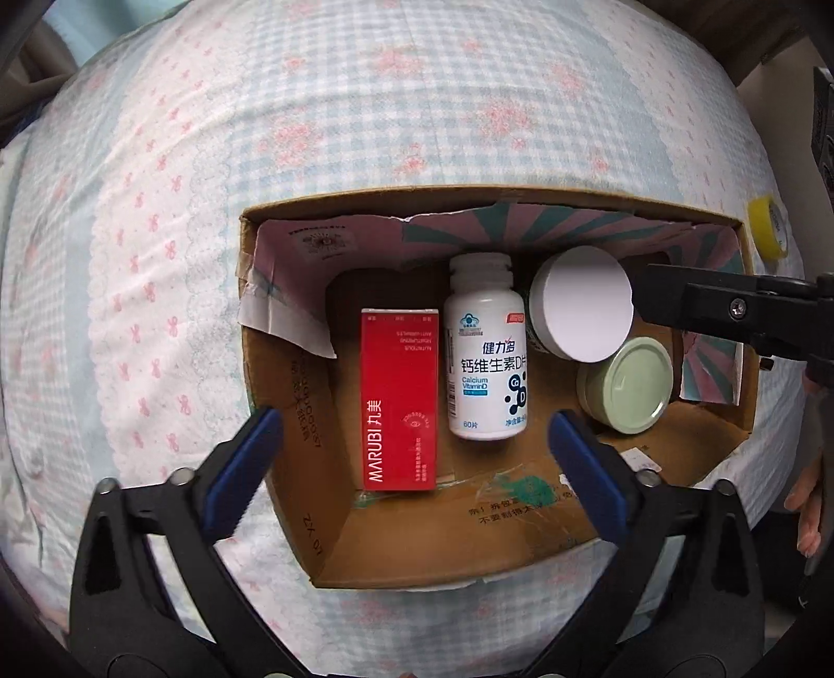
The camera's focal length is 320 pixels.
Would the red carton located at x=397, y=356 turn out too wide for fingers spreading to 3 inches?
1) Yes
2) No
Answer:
2) No
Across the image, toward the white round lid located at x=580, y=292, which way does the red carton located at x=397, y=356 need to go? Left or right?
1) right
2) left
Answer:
1) right
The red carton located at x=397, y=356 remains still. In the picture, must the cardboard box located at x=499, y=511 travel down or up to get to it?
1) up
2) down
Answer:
1) up
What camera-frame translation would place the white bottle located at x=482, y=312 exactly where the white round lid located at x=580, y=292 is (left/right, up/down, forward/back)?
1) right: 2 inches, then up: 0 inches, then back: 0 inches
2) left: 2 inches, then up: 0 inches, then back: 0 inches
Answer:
1) right: 2 inches, then up: 0 inches, then back: 0 inches
